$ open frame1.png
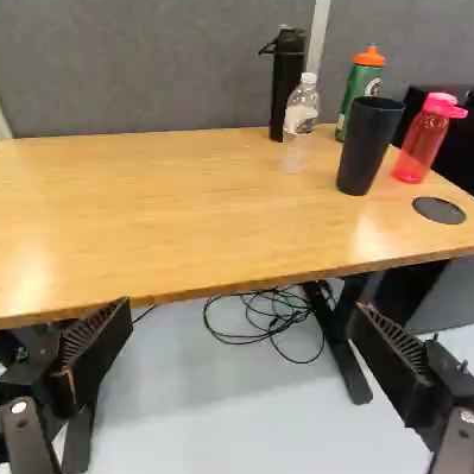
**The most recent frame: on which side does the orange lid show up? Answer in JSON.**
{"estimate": "right"}

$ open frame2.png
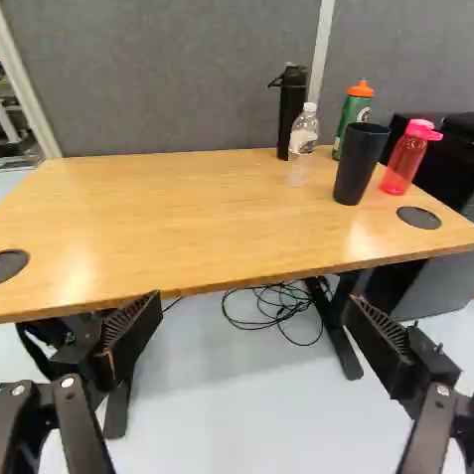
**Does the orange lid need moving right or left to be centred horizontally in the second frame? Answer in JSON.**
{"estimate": "left"}

